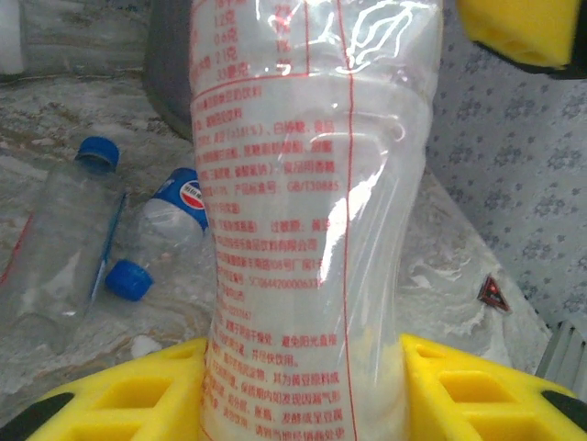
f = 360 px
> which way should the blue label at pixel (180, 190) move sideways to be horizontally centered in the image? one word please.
Right.
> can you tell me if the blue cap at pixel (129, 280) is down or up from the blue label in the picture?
Down.
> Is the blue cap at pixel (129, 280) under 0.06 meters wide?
Yes.
